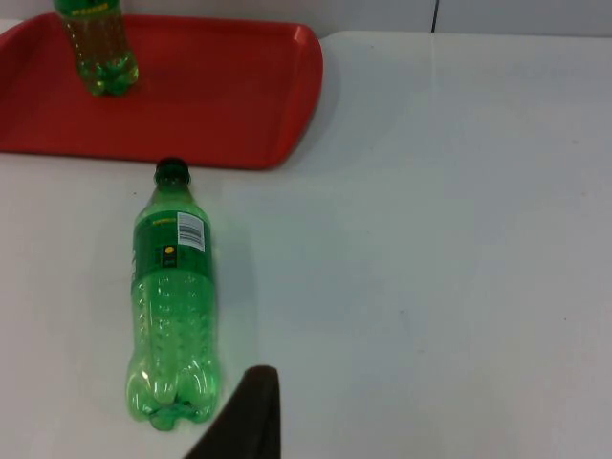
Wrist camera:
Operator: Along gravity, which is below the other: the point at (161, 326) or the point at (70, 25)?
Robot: point at (161, 326)
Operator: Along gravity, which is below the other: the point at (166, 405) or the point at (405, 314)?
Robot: point at (405, 314)
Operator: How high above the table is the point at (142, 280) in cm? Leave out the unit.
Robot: 5.4
